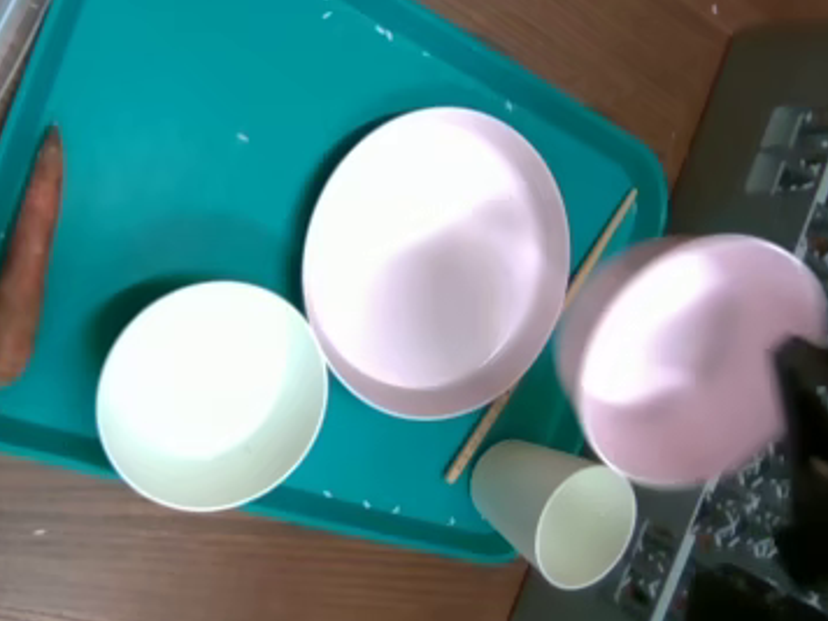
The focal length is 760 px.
Lining up with the teal tray at (233, 52) — what's the left/right and up/down move for the gripper? Use cm.
=> left by 4.9 and up by 2.6
Tell me how far into the scene the teal tray at (233, 52) sits, measured from the camera. Use cm.
=> 40.0
